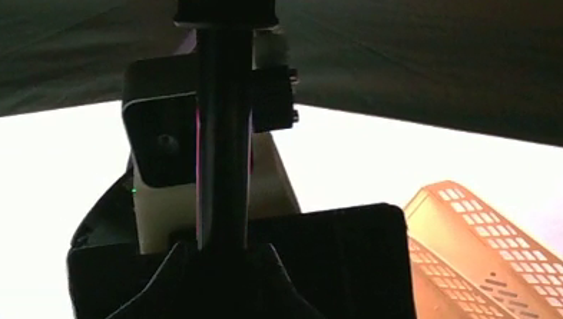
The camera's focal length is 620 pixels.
Operator: Give the 3D distance separating the surface at (343, 199) and the surface at (360, 132).
Options: 0.30 meters | 0.09 meters | 0.16 meters
Robot: 0.09 meters
Operator: Give the 3D distance separating the surface at (335, 298) and the surface at (529, 239).
Options: 0.11 meters | 0.53 meters | 0.31 meters | 0.18 meters
Robot: 0.53 meters
Operator: Give the 3D distance separating the surface at (219, 77) and the surface at (464, 306).
Options: 0.66 meters | 0.32 meters | 2.77 meters | 1.35 meters
Robot: 0.66 meters
